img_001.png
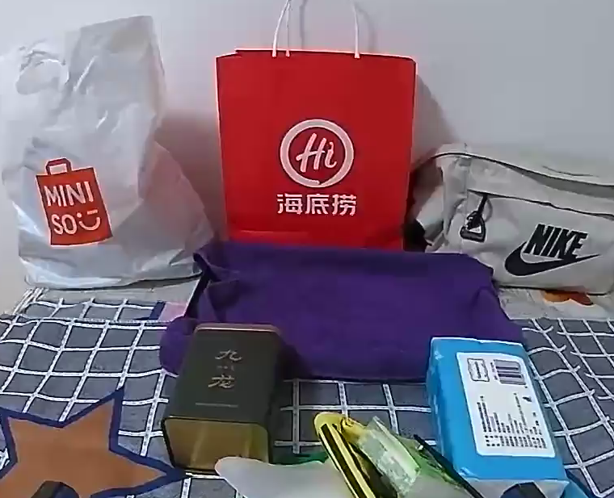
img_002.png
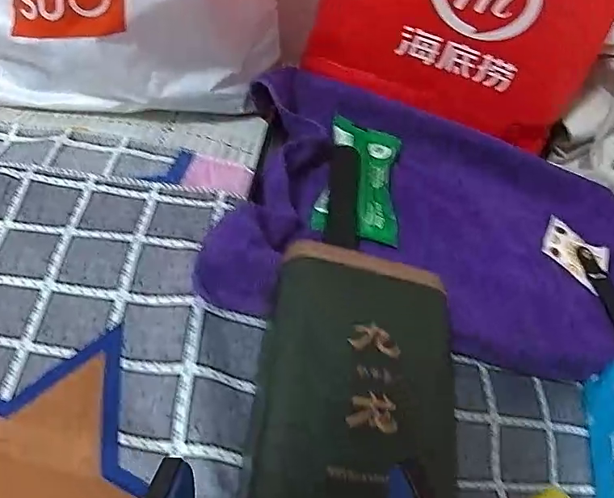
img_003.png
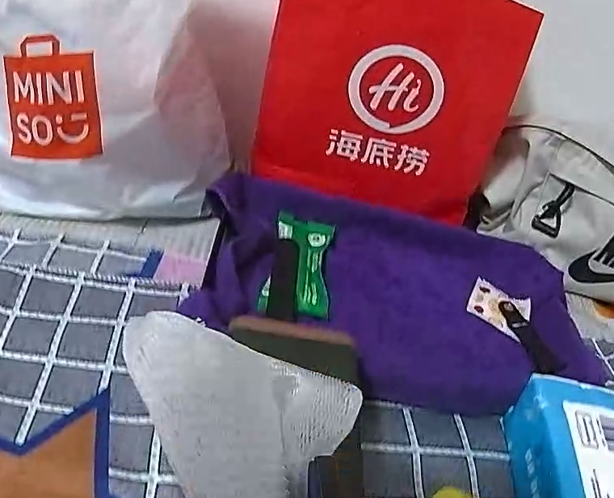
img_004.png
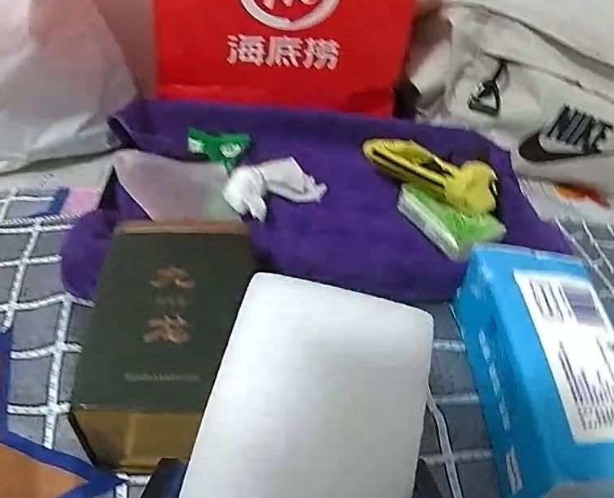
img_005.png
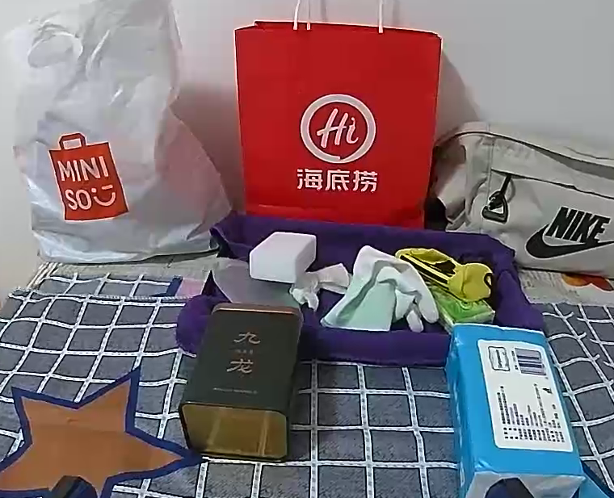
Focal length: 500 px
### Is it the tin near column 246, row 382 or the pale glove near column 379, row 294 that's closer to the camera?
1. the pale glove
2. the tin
2

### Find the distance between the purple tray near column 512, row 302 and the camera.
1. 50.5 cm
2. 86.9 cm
1

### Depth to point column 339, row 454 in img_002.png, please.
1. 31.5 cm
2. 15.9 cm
2

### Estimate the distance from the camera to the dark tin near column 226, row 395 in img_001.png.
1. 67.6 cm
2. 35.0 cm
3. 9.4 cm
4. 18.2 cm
2

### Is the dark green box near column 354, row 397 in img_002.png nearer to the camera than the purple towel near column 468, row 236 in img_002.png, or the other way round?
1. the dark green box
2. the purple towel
1

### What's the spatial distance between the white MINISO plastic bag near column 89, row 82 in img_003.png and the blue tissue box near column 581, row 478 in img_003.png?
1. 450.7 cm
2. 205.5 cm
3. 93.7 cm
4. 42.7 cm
4

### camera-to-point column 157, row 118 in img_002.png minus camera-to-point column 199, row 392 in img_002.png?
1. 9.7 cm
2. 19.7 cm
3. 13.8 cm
3

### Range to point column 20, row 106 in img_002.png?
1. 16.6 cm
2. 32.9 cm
2

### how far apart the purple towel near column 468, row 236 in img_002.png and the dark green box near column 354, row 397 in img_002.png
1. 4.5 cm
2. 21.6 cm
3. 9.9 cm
2

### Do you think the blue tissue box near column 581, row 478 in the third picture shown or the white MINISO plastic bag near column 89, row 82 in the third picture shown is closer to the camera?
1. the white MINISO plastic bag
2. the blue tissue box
2

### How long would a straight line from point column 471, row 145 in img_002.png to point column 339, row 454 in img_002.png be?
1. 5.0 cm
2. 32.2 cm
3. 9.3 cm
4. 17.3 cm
2

